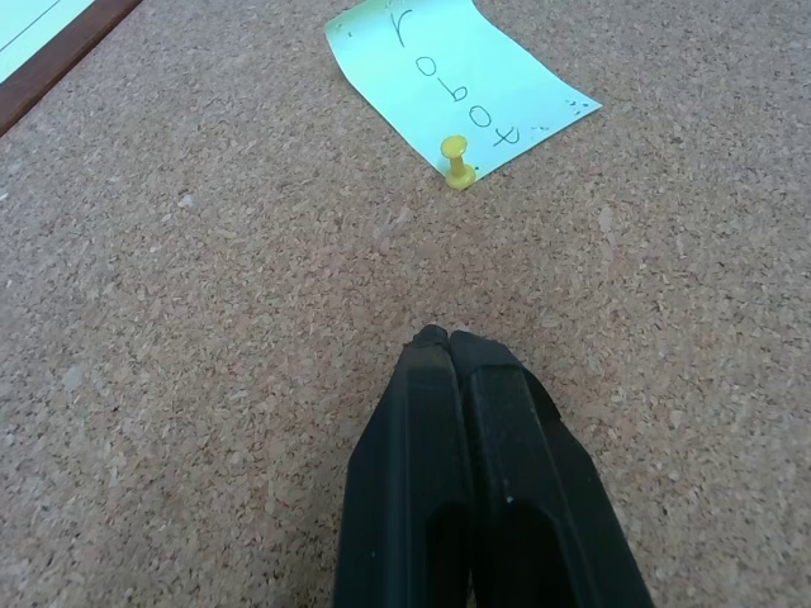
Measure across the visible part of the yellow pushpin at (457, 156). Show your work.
Real span: about 1.4 cm
Opposite edges: (453, 135), (463, 189)
Span in the image = sqrt((463 - 453)^2 + (189 - 135)^2) = 55 px
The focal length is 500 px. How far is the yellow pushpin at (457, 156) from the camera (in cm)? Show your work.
Depth = focal length * real span / span in the image = 500 * 1.4 / 55 = 12.7 cm
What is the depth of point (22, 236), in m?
0.136
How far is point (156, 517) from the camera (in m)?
0.094
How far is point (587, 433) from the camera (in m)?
0.095
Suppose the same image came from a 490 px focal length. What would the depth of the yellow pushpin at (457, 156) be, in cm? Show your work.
Depth = focal length * real span / span in the image = 490 * 1.4 / 55 = 12.5 cm
